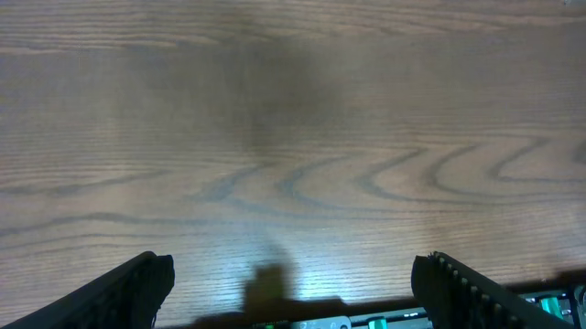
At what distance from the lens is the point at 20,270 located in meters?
0.372

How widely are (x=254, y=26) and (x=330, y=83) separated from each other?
0.141 metres

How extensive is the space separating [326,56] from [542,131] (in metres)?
0.344

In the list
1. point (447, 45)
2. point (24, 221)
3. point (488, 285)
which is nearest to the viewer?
point (488, 285)

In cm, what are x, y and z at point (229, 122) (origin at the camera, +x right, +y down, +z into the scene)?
(-9.2, -5.8, 41.4)

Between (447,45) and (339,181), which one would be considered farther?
(447,45)

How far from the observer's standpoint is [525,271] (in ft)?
1.354

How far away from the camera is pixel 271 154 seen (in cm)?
41.2

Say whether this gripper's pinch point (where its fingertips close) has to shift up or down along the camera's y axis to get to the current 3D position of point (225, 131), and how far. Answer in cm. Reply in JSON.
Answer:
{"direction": "up", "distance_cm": 8.0}

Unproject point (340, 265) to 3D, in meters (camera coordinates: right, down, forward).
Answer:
(0.060, 0.135, 0.398)

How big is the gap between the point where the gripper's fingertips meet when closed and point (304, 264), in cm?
31.6

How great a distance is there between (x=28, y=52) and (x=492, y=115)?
670mm

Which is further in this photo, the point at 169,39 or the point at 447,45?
the point at 447,45

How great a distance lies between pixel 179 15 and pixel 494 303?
1.612ft

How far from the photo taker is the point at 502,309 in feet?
0.207

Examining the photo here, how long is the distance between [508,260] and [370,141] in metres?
0.257

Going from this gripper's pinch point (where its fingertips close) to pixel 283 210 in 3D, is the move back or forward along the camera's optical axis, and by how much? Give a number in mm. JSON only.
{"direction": "forward", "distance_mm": 307}

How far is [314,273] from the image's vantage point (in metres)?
0.394

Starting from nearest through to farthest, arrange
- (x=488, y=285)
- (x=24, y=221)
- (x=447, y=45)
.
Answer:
(x=488, y=285), (x=24, y=221), (x=447, y=45)

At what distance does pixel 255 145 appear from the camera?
41.2 centimetres

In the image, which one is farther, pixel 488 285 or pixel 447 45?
pixel 447 45

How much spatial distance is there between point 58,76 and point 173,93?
0.160 m

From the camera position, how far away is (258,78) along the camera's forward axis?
0.425 meters

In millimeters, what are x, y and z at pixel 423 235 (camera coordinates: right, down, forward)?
(177, 98, 410)

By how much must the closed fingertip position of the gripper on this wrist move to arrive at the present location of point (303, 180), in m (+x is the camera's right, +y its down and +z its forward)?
(0.012, -0.012, 0.315)

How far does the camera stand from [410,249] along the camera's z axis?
0.407m

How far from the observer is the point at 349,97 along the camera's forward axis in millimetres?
430
